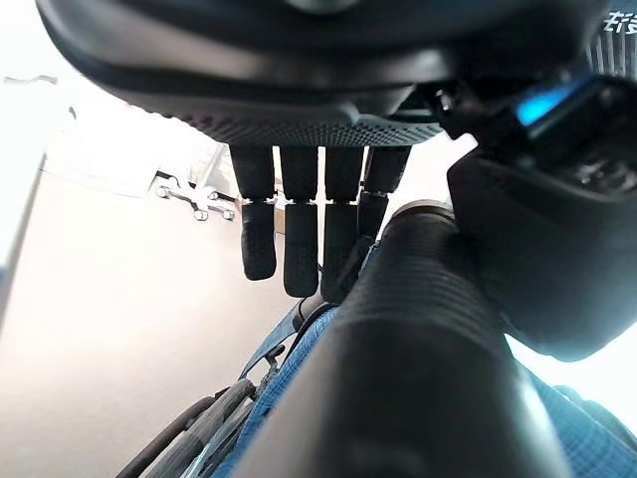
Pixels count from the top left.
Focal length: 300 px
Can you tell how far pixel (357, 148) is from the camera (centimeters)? The distance between the lens and pixel (357, 148) is 11.1 cm.
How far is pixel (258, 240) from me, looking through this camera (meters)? From the lens, pixel (258, 240) is about 0.143 m away.
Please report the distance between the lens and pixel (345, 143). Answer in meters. The range from the camera to pixel (345, 143) is 0.085 m.
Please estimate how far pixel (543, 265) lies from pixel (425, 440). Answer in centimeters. The actual distance between pixel (543, 265) and pixel (425, 440) is close to 4.4 cm.
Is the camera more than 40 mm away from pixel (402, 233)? Yes
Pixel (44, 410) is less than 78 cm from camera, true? Yes
